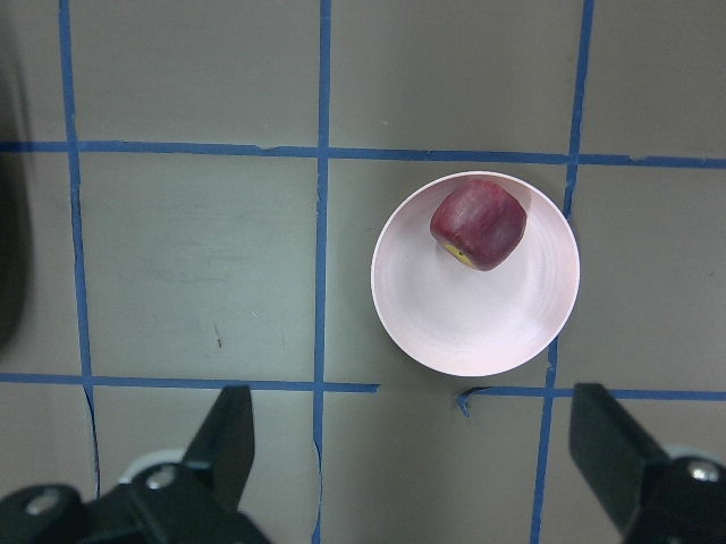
1. Because of the apple, which side of the frame is the risky lane, right or left?
right
2. If x were measured rightward from the left edge, which of the apple and the image centre would have the higher x, the object or the centre?
the object
